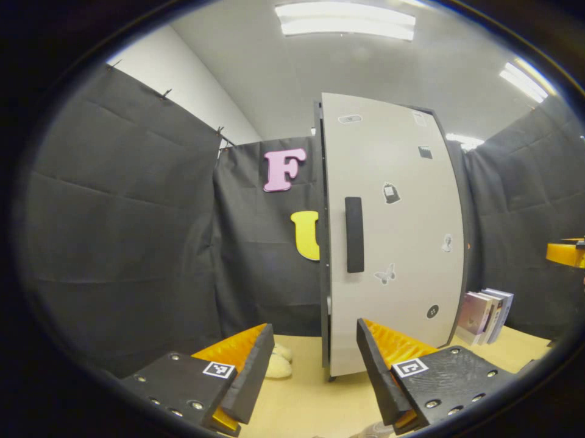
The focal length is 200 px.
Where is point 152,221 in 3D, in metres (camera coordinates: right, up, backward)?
(-0.676, -0.012, -0.758)

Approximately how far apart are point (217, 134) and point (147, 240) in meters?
1.075

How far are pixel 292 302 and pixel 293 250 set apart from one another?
0.329m

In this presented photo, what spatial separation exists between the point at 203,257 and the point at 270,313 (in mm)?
530

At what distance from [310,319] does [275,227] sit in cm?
63.2

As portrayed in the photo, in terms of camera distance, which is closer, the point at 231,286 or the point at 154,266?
the point at 154,266

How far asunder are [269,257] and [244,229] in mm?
243

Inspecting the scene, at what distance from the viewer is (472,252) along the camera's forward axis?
79.3cm

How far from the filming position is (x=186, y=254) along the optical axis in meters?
0.929

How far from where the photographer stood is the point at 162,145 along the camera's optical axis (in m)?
0.827

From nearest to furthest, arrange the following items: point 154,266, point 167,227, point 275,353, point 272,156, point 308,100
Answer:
point 275,353, point 154,266, point 167,227, point 272,156, point 308,100

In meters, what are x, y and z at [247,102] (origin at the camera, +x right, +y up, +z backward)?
(-0.665, 1.817, -2.189)

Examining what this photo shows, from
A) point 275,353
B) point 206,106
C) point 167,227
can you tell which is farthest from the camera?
point 206,106

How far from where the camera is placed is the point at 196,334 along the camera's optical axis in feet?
2.600

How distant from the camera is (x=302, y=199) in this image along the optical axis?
1.187 m

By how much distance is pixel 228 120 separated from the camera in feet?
6.621

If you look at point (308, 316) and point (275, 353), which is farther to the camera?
point (308, 316)

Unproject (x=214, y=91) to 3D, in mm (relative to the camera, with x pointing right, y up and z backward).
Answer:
(-949, 1667, -1659)

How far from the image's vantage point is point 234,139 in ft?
7.149

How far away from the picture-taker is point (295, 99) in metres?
2.132

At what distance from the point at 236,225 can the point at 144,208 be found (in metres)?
0.572

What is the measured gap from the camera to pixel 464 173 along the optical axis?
3.104ft

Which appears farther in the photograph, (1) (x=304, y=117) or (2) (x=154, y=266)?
(1) (x=304, y=117)
